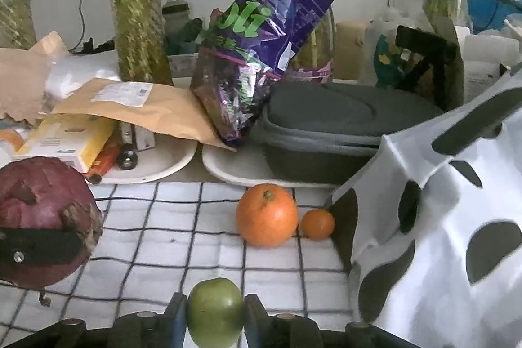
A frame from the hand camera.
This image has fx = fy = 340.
the orange at (268, 216) width (real): 5 centimeters
shallower of the purple bag and the tiny tangerine at (318, 222): The tiny tangerine
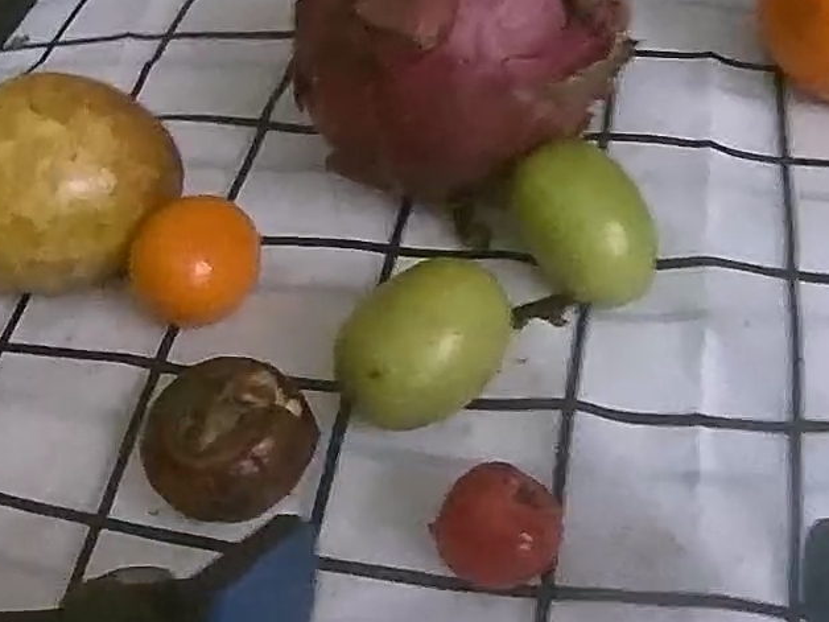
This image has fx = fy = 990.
the small red fruit width (real): 2 centimeters
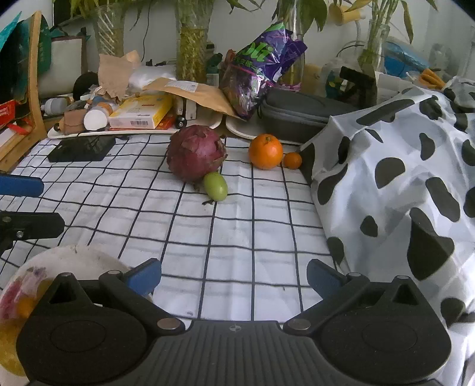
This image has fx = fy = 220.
the green fruit at (215, 184) width (real): 3 centimeters
